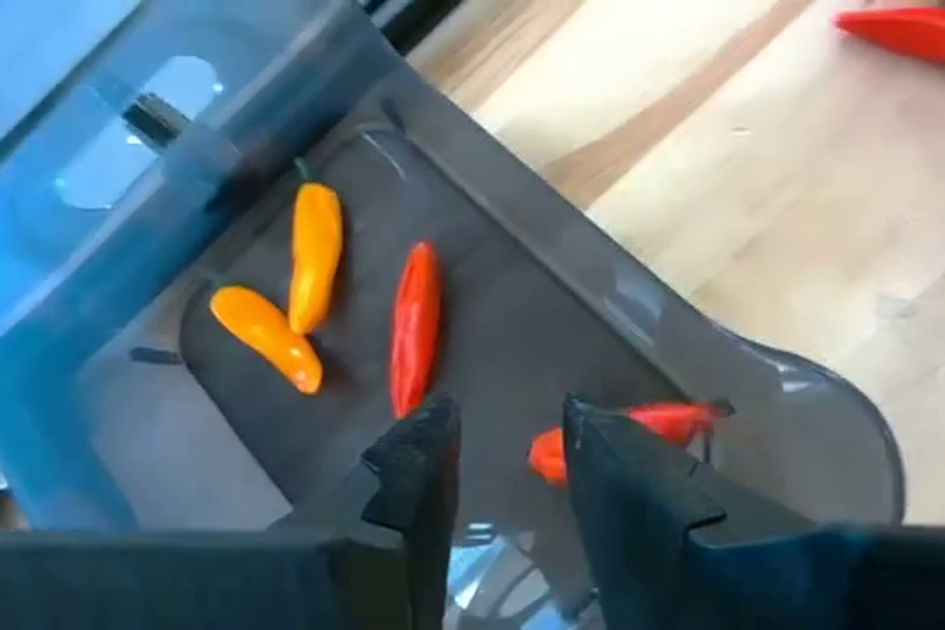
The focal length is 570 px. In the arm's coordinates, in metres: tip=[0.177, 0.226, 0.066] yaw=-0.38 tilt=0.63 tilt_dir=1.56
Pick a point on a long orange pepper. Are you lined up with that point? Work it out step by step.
Long orange pepper: at (245, 314)
Where the gripper would land, going straight down: (560, 432)
Offset right in the picture ≈ -0.102 m
Offset up in the picture ≈ 0.041 m
Picture right, in the arm's axes = (cos(yaw), sin(yaw)) = (cos(-0.38), sin(-0.38)) = (0.929, -0.371)
Picture up, in the arm's axes = (-sin(yaw), cos(yaw)) = (0.371, 0.929)
Move = offset right * picture right + offset up * picture up = -0.102 * (0.929, -0.371) + 0.041 * (0.371, 0.929) = (-0.080, 0.076) m
Goal = tip + move = (0.177, 0.226) + (-0.080, 0.076) = (0.097, 0.302) m
Distance to move = sqrt((-0.080)^2 + 0.076^2) = 0.110 m
Lined up (within 0.02 m)? 0.110 >= 0.02, so no
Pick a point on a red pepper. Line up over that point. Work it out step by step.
Red pepper: at (420, 282)
Where the gripper would land, going straight down: (560, 432)
Offset right in the picture ≈ -0.041 m
Offset up in the picture ≈ 0.048 m
Picture right, in the arm's axes = (cos(yaw), sin(yaw)) = (cos(-0.38), sin(-0.38)) = (0.929, -0.371)
Picture up, in the arm's axes = (-sin(yaw), cos(yaw)) = (0.371, 0.929)
Move = offset right * picture right + offset up * picture up = -0.041 * (0.929, -0.371) + 0.048 * (0.371, 0.929) = (-0.020, 0.060) m
Goal = tip + move = (0.177, 0.226) + (-0.020, 0.060) = (0.157, 0.286) m
Distance to move = sqrt((-0.020)^2 + 0.060^2) = 0.063 m
Already lined up (within 0.02 m)? 0.063 >= 0.02, so no
